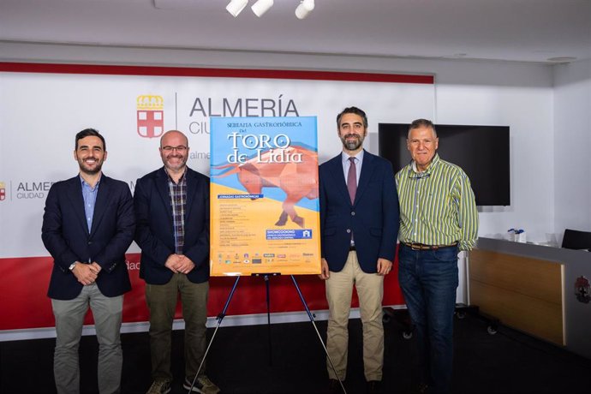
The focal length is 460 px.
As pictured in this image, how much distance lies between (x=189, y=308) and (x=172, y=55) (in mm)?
2705

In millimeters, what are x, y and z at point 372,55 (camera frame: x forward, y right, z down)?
(4867, 818, -1512)

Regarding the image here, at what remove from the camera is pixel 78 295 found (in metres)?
2.67

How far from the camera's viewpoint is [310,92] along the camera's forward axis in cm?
480

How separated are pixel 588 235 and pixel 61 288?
4738 millimetres

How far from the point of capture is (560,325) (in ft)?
12.9

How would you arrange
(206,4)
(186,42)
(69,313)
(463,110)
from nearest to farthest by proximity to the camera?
(69,313) < (206,4) < (186,42) < (463,110)

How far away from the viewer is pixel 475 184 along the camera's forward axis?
4.80 metres

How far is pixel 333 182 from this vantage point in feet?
9.96

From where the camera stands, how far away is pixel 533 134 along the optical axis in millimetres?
5254

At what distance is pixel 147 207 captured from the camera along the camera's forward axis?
3.01m

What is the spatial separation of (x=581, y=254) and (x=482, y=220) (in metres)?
1.43

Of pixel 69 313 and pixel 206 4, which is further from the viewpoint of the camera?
pixel 206 4

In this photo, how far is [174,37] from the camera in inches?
163

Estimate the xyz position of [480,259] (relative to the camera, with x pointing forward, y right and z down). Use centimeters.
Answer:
(491, 199, 67)

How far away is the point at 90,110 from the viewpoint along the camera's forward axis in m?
4.44

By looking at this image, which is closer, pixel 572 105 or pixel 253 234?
pixel 253 234

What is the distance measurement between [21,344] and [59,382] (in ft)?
6.34

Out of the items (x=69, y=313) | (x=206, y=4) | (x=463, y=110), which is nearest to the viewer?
(x=69, y=313)

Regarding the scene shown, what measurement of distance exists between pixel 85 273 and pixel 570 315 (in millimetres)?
3779

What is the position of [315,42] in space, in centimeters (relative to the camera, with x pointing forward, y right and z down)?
(434, 19, -147)

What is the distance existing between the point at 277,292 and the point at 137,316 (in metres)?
1.41

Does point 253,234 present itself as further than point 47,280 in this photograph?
No
